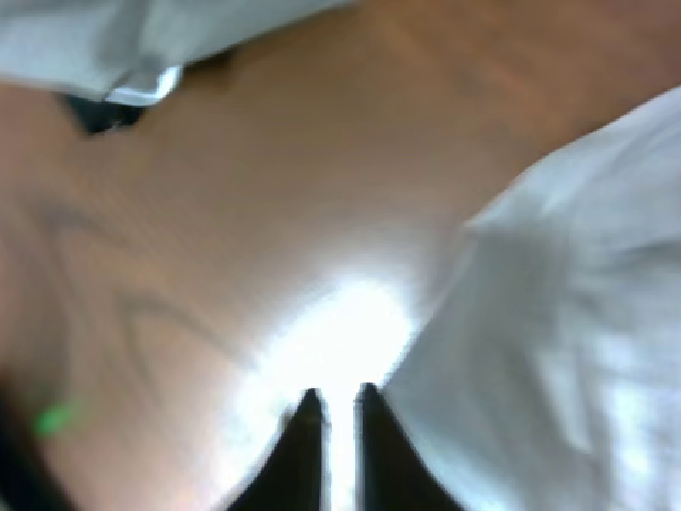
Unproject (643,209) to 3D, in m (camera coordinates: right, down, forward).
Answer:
(0.117, -0.018, 0.177)

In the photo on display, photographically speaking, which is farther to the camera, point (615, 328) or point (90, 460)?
point (90, 460)

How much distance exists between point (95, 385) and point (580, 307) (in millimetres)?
297

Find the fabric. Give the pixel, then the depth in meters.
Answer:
(626, 284), 0.179 meters

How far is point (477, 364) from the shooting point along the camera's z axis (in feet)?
0.687

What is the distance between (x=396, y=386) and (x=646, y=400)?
0.103 metres

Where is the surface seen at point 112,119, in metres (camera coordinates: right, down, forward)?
(-0.131, -0.078, 0.262)

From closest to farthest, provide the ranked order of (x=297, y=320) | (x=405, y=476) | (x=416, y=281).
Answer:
(x=405, y=476) < (x=416, y=281) < (x=297, y=320)

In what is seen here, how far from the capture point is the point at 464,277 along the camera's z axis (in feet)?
0.683

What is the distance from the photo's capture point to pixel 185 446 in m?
0.281

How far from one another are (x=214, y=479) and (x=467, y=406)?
0.524 feet

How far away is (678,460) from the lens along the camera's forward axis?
178 mm

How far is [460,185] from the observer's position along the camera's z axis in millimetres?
206

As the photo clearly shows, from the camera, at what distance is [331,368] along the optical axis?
0.238m

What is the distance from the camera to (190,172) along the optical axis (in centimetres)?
26.5

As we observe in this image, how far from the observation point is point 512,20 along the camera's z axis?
0.634 feet

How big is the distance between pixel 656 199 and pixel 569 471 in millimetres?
117

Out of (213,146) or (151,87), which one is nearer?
(151,87)
